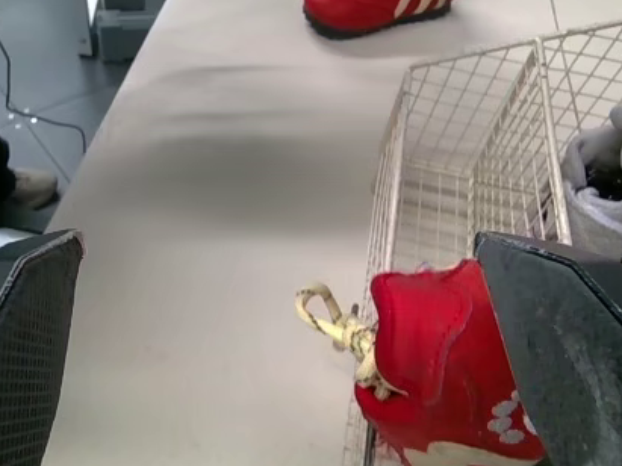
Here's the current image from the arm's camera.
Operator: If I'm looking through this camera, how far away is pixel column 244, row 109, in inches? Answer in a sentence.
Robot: The camera sees pixel column 244, row 109 at a depth of 18.2 in.
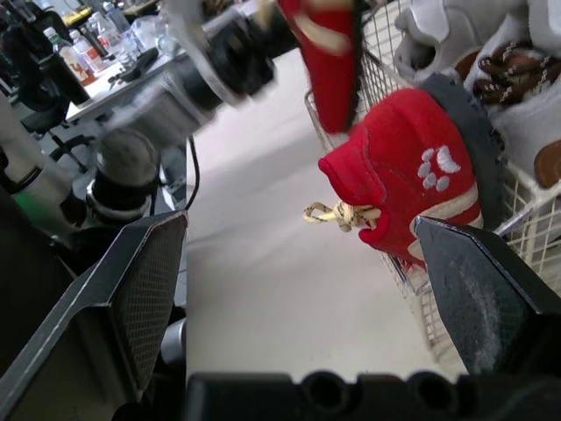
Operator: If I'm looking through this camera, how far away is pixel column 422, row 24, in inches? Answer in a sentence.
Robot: The camera sees pixel column 422, row 24 at a depth of 8.3 in.
